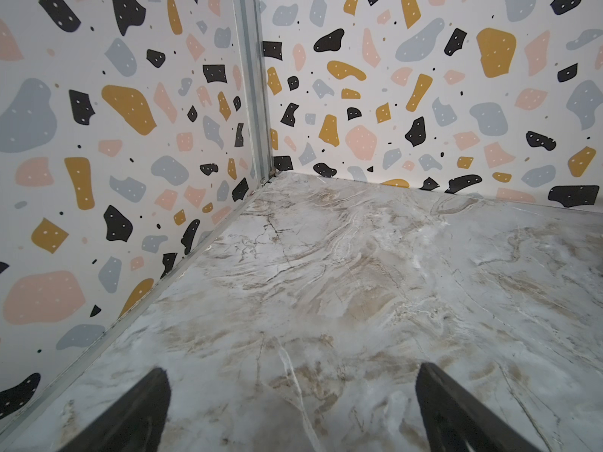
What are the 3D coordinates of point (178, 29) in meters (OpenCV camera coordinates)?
(-0.163, -0.239, 0.337)

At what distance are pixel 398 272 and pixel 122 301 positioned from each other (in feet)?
1.113

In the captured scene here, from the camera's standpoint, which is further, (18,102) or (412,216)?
(412,216)

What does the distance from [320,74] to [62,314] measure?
481mm

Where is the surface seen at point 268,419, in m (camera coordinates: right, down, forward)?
(-0.024, 0.133, 0.178)

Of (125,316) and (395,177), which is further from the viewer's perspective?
(395,177)

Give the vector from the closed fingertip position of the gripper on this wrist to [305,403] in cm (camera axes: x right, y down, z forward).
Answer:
(0.7, 7.1, 9.5)

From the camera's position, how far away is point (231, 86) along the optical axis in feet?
1.468

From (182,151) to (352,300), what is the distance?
30.6cm

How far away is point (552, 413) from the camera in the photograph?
0.180m

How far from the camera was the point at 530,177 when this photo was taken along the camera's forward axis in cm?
42.5

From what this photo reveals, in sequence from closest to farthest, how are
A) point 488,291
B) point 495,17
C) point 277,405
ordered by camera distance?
point 277,405 → point 488,291 → point 495,17

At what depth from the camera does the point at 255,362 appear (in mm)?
212

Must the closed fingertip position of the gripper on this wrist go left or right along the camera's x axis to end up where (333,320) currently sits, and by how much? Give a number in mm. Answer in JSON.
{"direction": "right", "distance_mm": 34}

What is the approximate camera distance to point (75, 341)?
10.34 inches

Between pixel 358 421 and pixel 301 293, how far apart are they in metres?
0.116

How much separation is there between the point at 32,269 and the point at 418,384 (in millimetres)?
322

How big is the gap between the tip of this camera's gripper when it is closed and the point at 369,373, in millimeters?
138

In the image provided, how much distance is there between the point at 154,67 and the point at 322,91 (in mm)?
270

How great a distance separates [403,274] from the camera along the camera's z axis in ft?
0.932

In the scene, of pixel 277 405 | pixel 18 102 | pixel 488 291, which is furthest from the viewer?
pixel 488 291

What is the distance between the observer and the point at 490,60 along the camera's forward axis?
1.234 feet

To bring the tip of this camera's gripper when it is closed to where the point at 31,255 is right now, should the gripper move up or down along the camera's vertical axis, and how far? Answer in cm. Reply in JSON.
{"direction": "up", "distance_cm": 3.0}

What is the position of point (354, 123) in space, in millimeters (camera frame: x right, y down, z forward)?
(95, -173, 476)

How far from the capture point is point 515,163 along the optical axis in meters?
0.424

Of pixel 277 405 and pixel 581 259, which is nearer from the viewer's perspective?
pixel 277 405

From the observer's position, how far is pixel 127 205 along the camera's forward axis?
30.3cm
